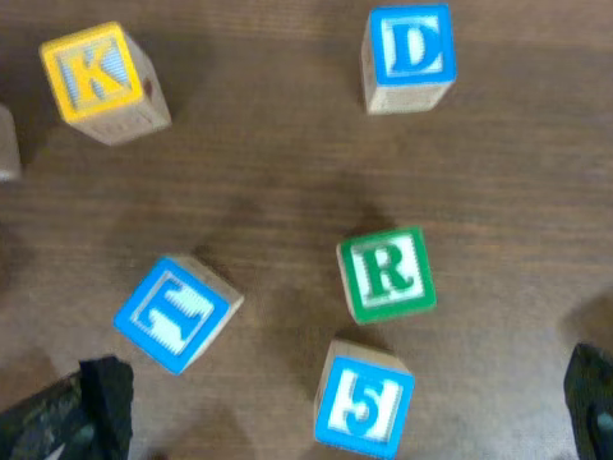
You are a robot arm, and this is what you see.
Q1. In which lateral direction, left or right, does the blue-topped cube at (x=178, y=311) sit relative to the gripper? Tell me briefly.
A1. Left!

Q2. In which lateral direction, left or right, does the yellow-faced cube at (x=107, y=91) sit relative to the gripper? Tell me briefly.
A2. Left!

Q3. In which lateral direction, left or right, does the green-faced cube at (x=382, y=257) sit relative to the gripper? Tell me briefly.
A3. Right!

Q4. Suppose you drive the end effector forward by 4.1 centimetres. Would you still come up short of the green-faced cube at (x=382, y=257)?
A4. yes

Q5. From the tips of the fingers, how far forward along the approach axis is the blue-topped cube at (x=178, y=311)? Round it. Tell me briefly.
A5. The blue-topped cube at (x=178, y=311): 5 centimetres.

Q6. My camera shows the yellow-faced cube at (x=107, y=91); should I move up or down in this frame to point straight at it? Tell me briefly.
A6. Up in the wrist-cam view.

